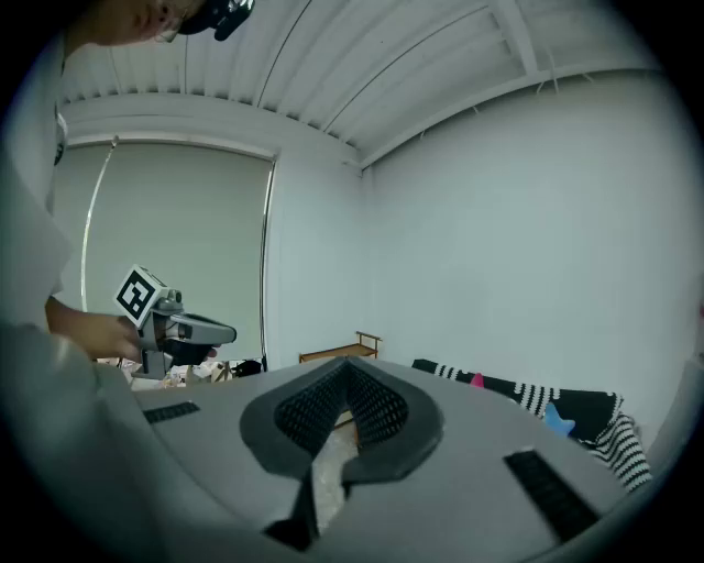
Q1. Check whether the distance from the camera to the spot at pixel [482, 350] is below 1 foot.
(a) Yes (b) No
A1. (b)

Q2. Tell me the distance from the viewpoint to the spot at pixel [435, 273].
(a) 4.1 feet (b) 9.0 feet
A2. (a)

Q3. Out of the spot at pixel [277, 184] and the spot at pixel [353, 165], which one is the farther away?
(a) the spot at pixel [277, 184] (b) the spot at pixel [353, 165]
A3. (b)

